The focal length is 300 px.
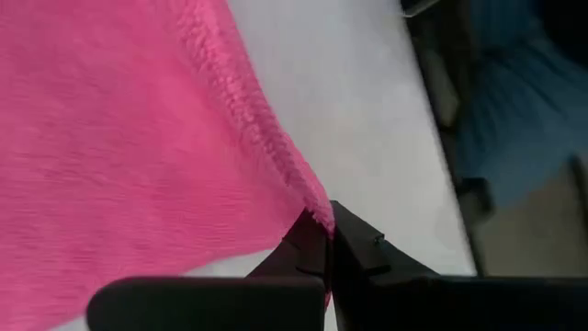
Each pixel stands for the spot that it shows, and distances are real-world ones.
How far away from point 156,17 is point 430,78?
0.177 meters

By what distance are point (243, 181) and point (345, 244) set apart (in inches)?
4.05

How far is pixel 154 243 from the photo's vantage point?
0.154 metres

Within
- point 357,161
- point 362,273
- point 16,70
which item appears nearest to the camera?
point 362,273

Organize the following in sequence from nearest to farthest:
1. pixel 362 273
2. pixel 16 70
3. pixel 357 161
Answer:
pixel 362 273 → pixel 16 70 → pixel 357 161

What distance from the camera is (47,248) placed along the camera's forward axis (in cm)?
13.9

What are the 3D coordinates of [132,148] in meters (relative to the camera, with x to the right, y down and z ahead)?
(-0.084, -0.010, 0.153)

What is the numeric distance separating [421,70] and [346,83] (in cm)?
6.1

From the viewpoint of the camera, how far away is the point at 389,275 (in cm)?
5.7

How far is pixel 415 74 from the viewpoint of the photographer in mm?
211

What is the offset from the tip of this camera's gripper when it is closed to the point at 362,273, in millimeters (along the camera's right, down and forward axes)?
(4, 3, -46)

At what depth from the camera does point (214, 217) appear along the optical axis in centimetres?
16.4

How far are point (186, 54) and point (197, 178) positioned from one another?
0.220 ft

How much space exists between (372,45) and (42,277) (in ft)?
0.741

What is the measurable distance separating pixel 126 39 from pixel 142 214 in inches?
3.56

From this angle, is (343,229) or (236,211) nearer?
(343,229)

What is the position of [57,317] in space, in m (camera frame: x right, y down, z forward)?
(-0.112, 0.070, 0.138)

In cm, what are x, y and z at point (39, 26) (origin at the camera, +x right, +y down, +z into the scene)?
(-12.2, -6.7, 14.0)

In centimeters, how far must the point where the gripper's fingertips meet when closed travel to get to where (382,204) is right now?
10.2

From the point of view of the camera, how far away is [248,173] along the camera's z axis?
0.552ft

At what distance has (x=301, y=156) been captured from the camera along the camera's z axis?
181mm

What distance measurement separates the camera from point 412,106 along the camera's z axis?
209 millimetres

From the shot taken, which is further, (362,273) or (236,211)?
(236,211)

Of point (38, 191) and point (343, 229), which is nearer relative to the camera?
point (343, 229)

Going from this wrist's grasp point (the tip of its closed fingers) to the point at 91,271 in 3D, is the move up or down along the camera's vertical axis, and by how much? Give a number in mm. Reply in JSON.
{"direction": "down", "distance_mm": 32}

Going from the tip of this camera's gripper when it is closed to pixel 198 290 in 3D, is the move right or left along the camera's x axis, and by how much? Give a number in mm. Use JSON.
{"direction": "left", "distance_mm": 22}

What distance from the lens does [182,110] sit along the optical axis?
0.524ft
